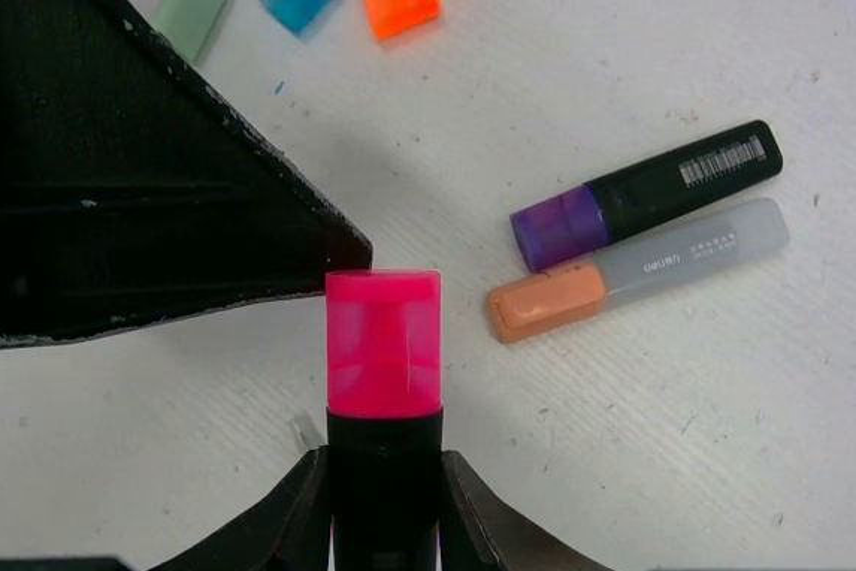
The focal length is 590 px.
The orange cap seen at (554, 298) — how long is it in cm? A rough figure will do.
Answer: 5 cm.
How wide is the orange cap seen at (554, 298), for grasping purposes in cm? A rough figure will do.
Answer: 2 cm.
How far into the scene is the purple cap seen at (562, 227), counting from the camera in cm? A rough figure will do.
Answer: 23 cm.
Does the width of the purple cap seen at (562, 227) exceed 6 cm?
Answer: No.
i need the depth for the orange cap seen at (554, 298)
Give it in cm. A rough figure will do.
Answer: 23 cm.
